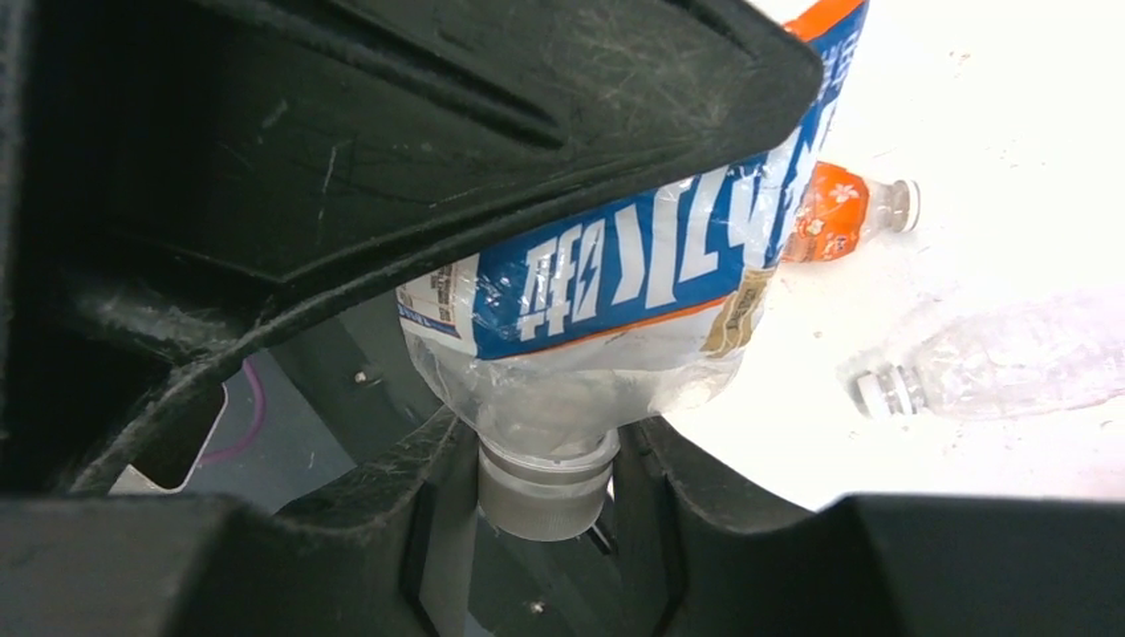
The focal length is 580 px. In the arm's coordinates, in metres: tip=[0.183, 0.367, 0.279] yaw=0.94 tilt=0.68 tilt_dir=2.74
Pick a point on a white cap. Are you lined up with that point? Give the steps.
White cap: pixel (540, 491)
Where the gripper would land if lowered vertically: (546, 388)
Gap right in the picture: about 0.006 m
Gap up in the picture: about -0.007 m
Picture right, in the arm's axes = (cos(yaw), sin(yaw)) = (cos(0.94), sin(0.94)) = (0.590, 0.808)
Picture up, in the arm's axes = (-sin(yaw), cos(yaw)) = (-0.808, 0.590)
Move = gap right * picture right + gap up * picture up = 0.006 * (0.590, 0.808) + (-0.007) * (-0.808, 0.590) = (0.009, 0.001) m
New position = tip + move = (0.183, 0.367) + (0.009, 0.001) = (0.192, 0.368) m
Length of the move = sqrt(0.009^2 + 0.001^2) = 0.009 m
Lined up (within 0.02 m)? 0.009 < 0.02, so yes
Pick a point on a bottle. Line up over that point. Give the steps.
Bottle: pixel (1024, 358)
Where the gripper would land if lowered vertically: (546, 388)
Gap right in the picture: about 0.267 m
Gap up in the picture: about -0.057 m, ignoring height (the point only appears above the landing spot because of the viewpoint)
Picture right, in the arm's axes = (cos(yaw), sin(yaw)) = (cos(0.94), sin(0.94)) = (0.590, 0.808)
Picture up, in the arm's axes = (-sin(yaw), cos(yaw)) = (-0.808, 0.590)
Move = gap right * picture right + gap up * picture up = 0.267 * (0.590, 0.808) + (-0.057) * (-0.808, 0.590) = (0.204, 0.182) m
New position = tip + move = (0.183, 0.367) + (0.204, 0.182) = (0.387, 0.549) m
Length of the move = sqrt(0.204^2 + 0.182^2) = 0.273 m
Lined up to begin with (within 0.02 m)? 0.273 >= 0.02, so no
